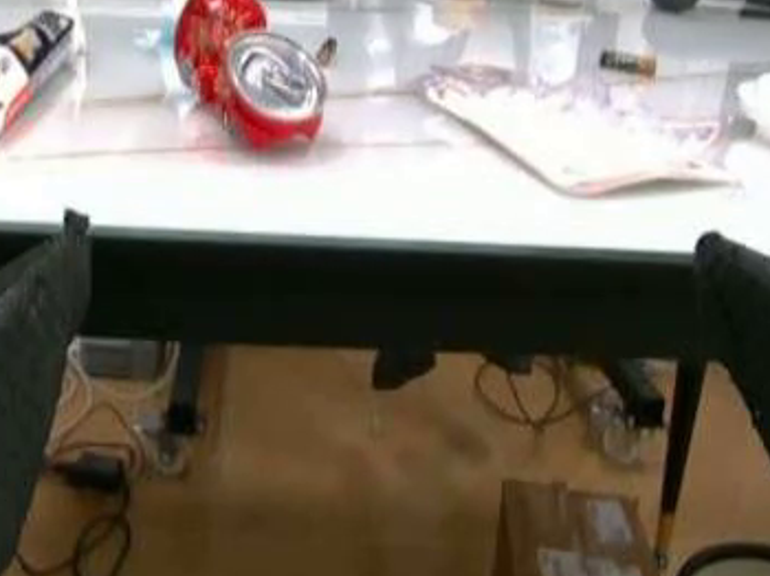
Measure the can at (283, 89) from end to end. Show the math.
Physical size ≈ 5.2 cm
Opposite edges: (221, 89), (324, 89)
Apparent size = 324 - 221 = 103 px
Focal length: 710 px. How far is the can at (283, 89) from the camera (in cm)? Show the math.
Depth = focal length × physical size / apparent size = 710 × 5.2 / 103 = 35.8 cm
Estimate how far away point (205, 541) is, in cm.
129.8
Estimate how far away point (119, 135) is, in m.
0.366
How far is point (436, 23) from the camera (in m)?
0.667
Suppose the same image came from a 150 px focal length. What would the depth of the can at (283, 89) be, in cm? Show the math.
Depth = focal length × physical size / apparent size = 150 × 5.2 / 103 = 7.6 cm
